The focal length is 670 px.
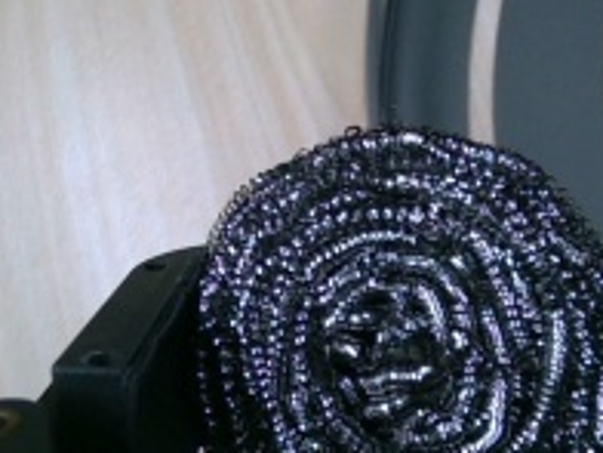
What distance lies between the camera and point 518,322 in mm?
77

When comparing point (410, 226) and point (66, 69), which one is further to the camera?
point (66, 69)

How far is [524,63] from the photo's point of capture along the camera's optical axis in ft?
0.66

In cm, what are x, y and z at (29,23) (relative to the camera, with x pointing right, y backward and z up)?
(-9.3, -23.5, 7.0)

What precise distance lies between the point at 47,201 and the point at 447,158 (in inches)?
6.79

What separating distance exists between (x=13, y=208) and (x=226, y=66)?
0.08 m

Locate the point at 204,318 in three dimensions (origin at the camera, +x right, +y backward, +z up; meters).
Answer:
(-0.012, -0.085, -0.012)

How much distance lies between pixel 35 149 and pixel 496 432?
19.2 centimetres

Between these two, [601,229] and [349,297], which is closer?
[349,297]

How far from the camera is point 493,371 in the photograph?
0.08 metres

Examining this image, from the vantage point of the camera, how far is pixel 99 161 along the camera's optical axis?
0.724 ft

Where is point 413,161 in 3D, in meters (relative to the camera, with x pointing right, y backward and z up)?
(0.014, -0.081, 0.008)

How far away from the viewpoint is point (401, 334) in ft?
0.26

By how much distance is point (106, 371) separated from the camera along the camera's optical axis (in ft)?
0.22

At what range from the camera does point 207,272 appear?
0.09 meters

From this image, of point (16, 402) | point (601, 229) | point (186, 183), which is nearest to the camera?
point (16, 402)

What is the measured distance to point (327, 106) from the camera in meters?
0.21

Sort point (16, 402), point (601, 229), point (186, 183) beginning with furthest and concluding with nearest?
point (186, 183), point (601, 229), point (16, 402)

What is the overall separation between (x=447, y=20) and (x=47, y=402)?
0.17 metres

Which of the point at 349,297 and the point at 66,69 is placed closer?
the point at 349,297

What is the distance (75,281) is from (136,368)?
6.09 inches

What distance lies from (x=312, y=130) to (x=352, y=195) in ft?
0.43

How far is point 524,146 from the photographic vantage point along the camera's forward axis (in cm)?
19.6
